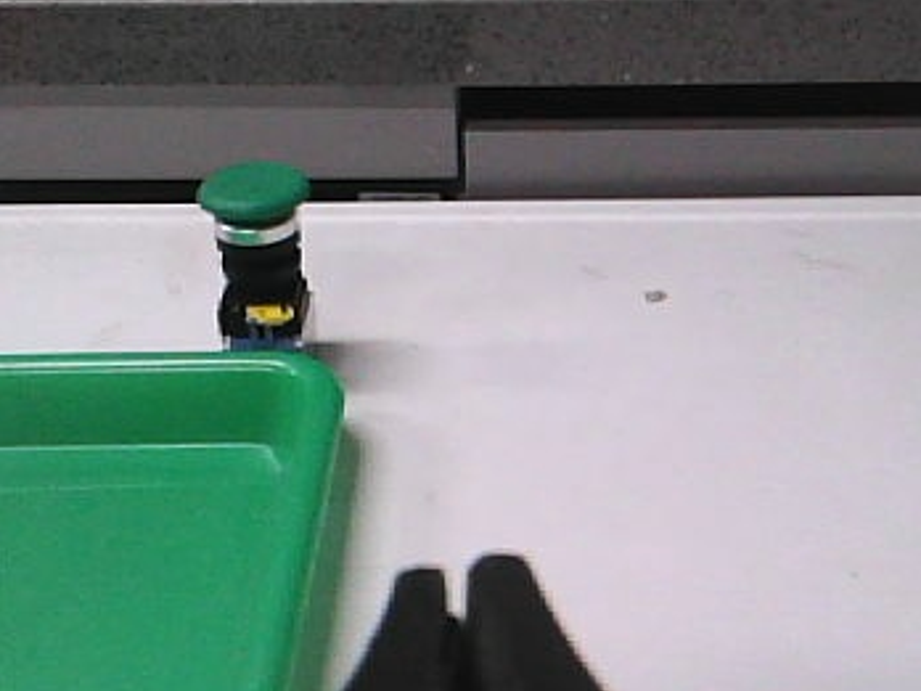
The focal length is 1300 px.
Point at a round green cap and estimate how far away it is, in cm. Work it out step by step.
Pixel: (258, 191)
Endpoints: (199, 194), (308, 194)
Size in pixels = 308 - 199 = 109 px
Actual size ≈ 3.6 cm
Distance = focal length × actual size / size in pixels = 1300 × 3.6 / 109 = 42.9 cm
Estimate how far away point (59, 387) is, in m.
0.440
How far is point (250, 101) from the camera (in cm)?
59.8
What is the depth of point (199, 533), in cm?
40.3
